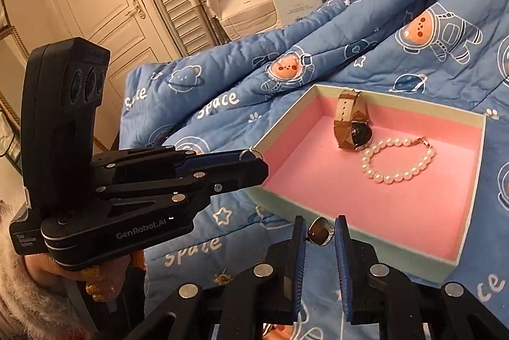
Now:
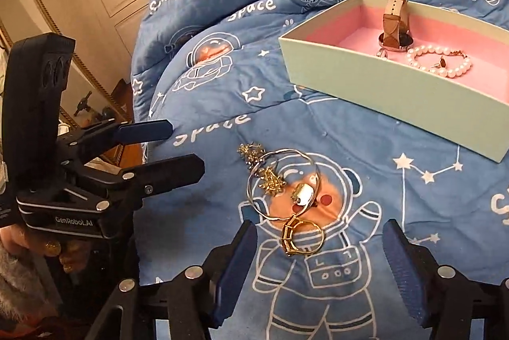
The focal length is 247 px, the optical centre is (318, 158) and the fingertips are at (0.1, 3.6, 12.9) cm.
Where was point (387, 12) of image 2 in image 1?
[337, 117]
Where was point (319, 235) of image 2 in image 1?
out of view
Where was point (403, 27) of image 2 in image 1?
[361, 120]
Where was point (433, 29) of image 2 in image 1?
[393, 118]
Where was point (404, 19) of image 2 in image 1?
[361, 110]
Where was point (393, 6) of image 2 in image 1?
[344, 109]
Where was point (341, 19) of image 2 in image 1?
[298, 118]
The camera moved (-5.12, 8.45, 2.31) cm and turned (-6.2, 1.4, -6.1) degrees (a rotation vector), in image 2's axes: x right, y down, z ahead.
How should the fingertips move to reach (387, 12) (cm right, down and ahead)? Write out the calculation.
Same point in image 1: (337, 117)
Lens distortion: too large to triangulate
Depth ≈ 21.1 cm
Right of the camera ≈ 6.9 cm
Down from the camera ≈ -14.8 cm
Offset = (right, down, depth) − fingertips = (6.9, -14.8, 21.1) − (0.1, 3.6, 12.9) = (6.8, -18.4, 8.2) cm
Between the fingers? no
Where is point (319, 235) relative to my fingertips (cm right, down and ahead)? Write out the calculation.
Same point in image 1: out of view, so can't triangulate
Depth ≈ 13.8 cm
Right of the camera = (x − centre x) × depth ÷ focal length = (319 − 318) × 13.8 ÷ 247 = 0.1 cm
Down from the camera = (y − centre y) × depth ÷ focal length = (235 − 158) × 13.8 ÷ 247 = 4.3 cm
Offset = (right, down, depth) − fingertips = (0.1, 4.3, 13.8) − (0.1, 3.6, 12.9) = (0.0, 0.7, 0.9) cm
Between the fingers? maybe
